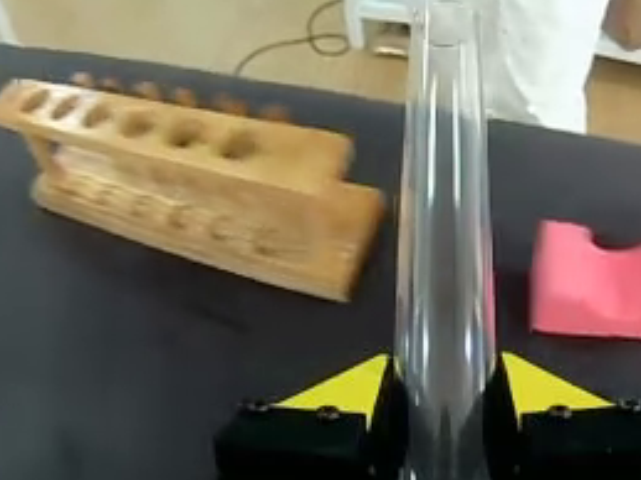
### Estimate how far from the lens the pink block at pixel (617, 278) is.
approx. 226 millimetres

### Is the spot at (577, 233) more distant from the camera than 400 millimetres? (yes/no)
no

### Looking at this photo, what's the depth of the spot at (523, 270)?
approx. 262 millimetres

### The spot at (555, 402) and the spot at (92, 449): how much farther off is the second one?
approx. 156 millimetres

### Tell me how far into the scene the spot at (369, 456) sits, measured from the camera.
approx. 80 millimetres

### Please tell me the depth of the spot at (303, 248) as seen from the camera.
approx. 270 millimetres

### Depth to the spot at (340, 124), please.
approx. 348 millimetres

